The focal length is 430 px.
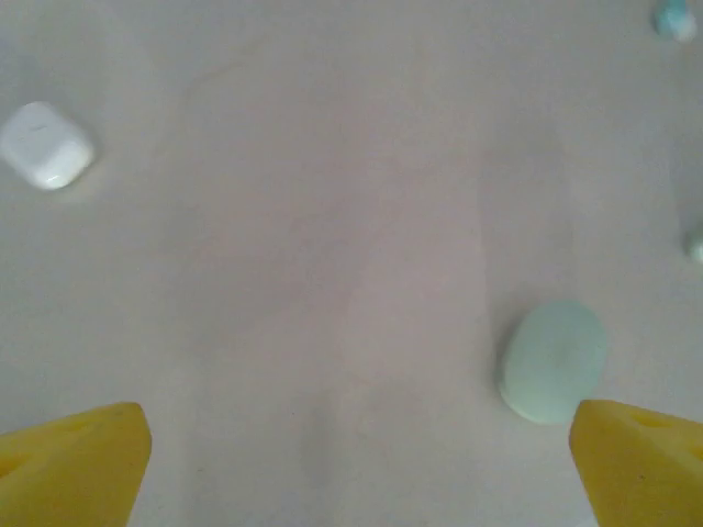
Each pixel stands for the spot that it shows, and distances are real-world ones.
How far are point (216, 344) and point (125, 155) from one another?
14.4 centimetres

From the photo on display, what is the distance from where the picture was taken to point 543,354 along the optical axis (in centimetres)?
22.2

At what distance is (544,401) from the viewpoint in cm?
21.6

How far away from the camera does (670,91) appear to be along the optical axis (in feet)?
0.852

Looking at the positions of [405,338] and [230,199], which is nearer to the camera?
[405,338]

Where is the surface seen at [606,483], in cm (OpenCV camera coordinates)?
(4.8, 4.2, 8.1)

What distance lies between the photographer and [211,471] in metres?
0.220

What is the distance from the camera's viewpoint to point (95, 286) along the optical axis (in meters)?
0.257

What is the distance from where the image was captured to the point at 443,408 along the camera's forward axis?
8.63 inches

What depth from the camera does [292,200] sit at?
0.261 meters

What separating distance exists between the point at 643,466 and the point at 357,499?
0.550 ft

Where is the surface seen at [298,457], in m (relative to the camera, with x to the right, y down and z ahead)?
(-0.027, 0.099, 0.219)

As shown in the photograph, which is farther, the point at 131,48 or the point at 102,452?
the point at 131,48

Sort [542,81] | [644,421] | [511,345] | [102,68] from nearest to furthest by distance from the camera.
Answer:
1. [644,421]
2. [511,345]
3. [542,81]
4. [102,68]

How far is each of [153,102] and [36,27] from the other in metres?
0.127

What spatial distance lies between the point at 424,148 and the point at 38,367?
10.20 inches

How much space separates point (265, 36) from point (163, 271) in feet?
0.583

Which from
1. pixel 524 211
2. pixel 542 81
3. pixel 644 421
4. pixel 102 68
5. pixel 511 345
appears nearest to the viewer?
pixel 644 421

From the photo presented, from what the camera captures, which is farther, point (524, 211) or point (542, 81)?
point (542, 81)

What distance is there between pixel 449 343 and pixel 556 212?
0.318 ft

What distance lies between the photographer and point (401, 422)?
8.64 inches

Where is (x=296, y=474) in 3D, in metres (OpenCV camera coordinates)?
(-0.028, 0.107, 0.217)

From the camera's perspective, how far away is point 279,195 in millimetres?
263
